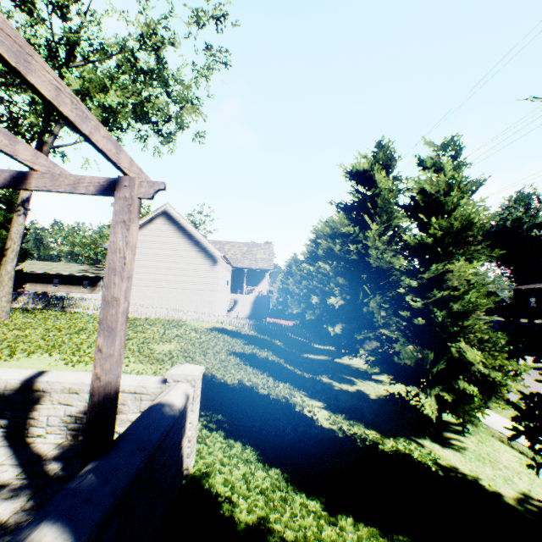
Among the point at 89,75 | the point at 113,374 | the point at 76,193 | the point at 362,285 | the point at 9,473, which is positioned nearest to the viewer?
the point at 113,374

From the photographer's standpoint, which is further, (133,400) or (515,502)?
(515,502)

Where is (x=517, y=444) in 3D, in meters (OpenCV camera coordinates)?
(6.66, 4.69, 7.34)

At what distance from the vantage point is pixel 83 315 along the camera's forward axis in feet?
65.3

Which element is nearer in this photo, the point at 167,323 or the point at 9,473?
the point at 9,473

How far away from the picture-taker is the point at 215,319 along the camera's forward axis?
73.3ft

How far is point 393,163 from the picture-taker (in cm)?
1378

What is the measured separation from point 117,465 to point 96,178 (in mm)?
2283

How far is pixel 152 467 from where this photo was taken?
241 centimetres

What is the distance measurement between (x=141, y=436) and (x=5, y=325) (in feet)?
53.5

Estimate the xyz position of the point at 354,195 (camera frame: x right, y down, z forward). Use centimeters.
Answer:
(416, -378, 1352)

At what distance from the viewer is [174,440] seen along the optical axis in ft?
9.93

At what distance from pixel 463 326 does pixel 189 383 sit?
7.81m

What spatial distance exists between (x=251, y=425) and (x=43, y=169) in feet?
19.4

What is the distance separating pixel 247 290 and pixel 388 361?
28.8 metres

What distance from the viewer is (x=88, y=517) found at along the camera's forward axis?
1.51 m

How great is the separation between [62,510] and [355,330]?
39.7 feet

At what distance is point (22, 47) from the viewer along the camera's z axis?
1.26 m

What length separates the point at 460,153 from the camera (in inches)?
340

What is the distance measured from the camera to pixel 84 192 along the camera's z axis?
7.75ft

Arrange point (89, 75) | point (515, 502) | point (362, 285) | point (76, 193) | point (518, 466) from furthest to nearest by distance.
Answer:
1. point (89, 75)
2. point (362, 285)
3. point (518, 466)
4. point (515, 502)
5. point (76, 193)

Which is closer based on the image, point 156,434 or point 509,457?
point 156,434

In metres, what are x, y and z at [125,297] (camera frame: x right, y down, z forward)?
(-1.23, 0.23, 2.29)
